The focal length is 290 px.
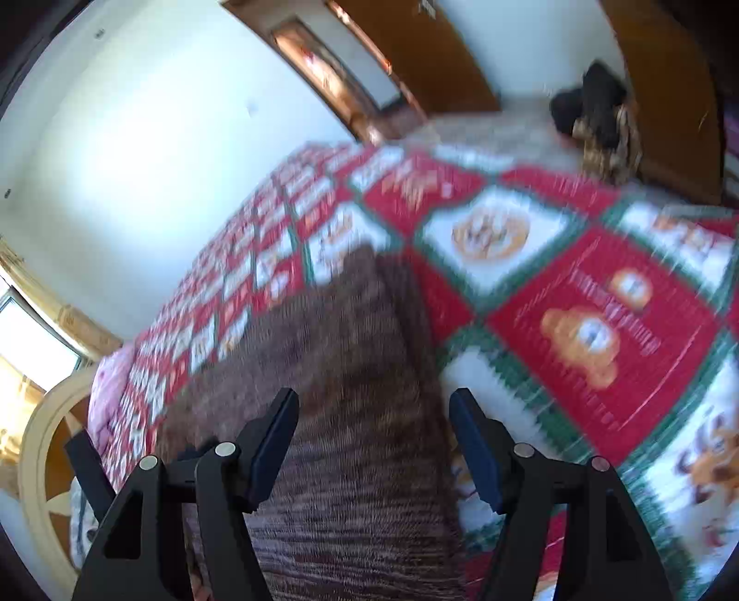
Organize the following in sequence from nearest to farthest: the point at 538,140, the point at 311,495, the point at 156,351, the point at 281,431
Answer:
the point at 281,431 → the point at 311,495 → the point at 156,351 → the point at 538,140

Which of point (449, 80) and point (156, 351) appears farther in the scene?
point (449, 80)

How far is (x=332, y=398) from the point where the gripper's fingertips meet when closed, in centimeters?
3.1

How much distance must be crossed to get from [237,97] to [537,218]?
2.307m

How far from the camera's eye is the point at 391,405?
0.122m

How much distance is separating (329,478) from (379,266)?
122 millimetres

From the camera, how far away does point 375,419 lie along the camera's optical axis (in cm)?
12.4

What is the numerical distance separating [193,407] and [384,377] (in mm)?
282

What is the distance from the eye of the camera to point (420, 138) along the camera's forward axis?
78.01 inches

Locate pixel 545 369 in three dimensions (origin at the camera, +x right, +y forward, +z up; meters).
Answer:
(0.073, 0.103, -0.022)

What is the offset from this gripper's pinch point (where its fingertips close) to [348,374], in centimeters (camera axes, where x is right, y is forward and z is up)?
(-1.4, 1.9, 0.7)

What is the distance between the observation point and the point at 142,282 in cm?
182.3

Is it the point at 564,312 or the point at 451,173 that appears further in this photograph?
the point at 451,173

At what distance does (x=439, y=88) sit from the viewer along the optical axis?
170.9 centimetres

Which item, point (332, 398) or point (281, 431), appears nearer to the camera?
point (281, 431)

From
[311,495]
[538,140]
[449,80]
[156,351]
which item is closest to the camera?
[311,495]

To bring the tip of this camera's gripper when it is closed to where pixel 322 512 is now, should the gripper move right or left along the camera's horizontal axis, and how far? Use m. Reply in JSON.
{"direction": "left", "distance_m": 0.026}

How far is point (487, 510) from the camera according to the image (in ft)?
0.283

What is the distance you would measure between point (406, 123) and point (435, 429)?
3.250 metres

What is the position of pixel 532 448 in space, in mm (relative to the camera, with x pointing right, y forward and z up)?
(48, 70, -39)

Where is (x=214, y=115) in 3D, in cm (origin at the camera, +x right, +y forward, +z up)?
(-116.6, 144.8, 149.2)

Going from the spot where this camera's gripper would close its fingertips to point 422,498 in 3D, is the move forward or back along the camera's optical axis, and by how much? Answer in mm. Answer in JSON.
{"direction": "back", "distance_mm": 36}

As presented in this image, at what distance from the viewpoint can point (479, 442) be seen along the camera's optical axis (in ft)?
0.250

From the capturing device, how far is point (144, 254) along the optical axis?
5.675 ft

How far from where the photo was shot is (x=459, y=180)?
21.5 centimetres

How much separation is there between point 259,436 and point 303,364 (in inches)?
4.04

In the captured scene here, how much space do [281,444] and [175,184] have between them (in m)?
2.357
